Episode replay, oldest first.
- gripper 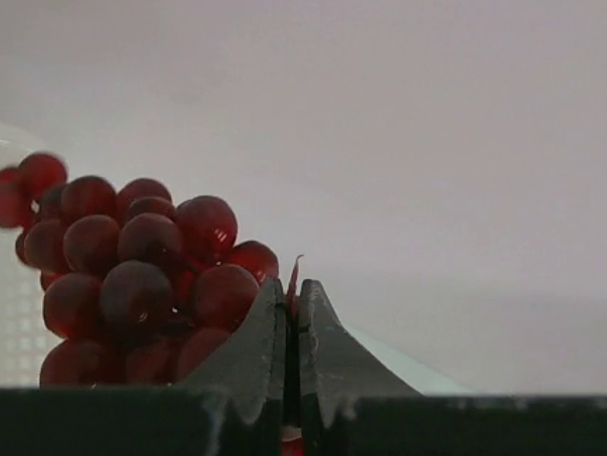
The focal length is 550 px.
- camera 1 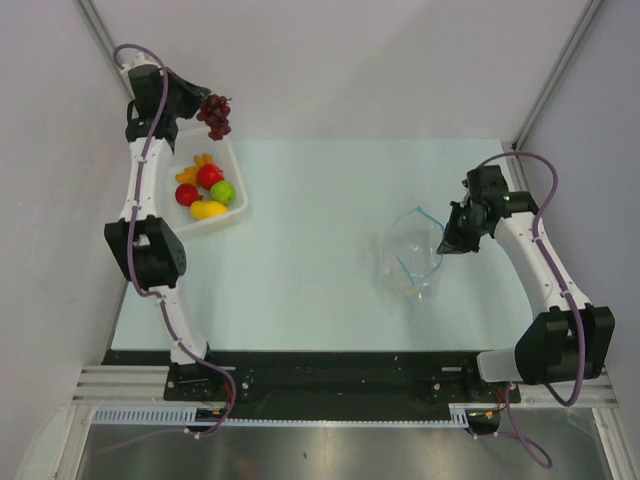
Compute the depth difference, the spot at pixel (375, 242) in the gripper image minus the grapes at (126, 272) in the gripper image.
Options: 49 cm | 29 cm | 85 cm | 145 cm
29 cm
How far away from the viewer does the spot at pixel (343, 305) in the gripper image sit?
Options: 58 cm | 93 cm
58 cm
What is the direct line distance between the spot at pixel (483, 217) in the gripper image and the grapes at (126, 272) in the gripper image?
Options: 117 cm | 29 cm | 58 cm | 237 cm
29 cm
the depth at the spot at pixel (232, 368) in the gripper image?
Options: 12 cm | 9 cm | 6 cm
9 cm
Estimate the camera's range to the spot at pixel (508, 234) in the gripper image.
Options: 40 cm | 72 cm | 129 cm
40 cm
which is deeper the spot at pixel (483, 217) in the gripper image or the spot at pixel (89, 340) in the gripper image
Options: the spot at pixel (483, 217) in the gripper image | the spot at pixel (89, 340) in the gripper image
the spot at pixel (483, 217) in the gripper image
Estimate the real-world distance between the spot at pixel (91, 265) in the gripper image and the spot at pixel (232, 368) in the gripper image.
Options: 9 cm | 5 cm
9 cm
